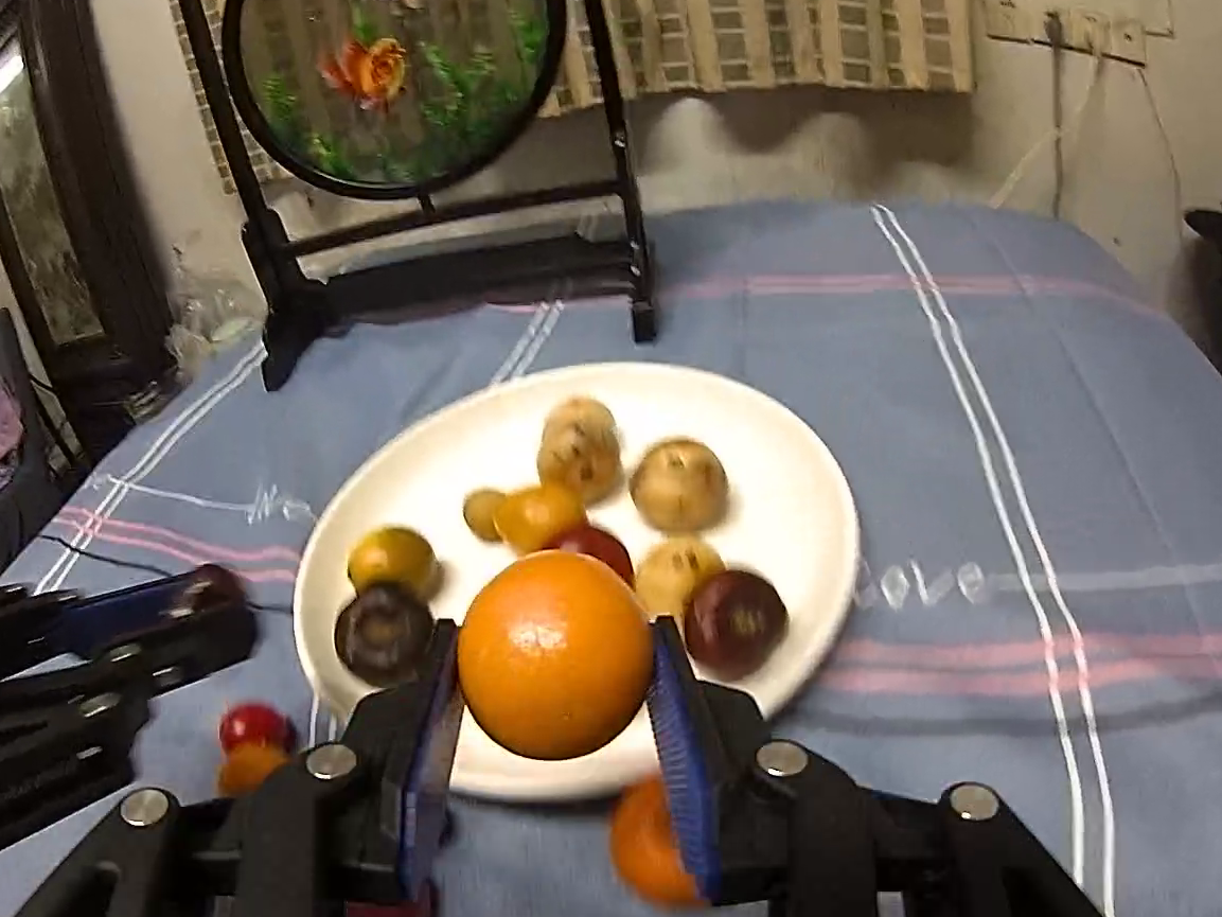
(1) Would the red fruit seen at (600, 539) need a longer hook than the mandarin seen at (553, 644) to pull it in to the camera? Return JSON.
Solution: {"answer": "yes"}
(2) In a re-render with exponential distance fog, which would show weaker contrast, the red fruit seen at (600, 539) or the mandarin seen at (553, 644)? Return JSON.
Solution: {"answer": "the red fruit"}
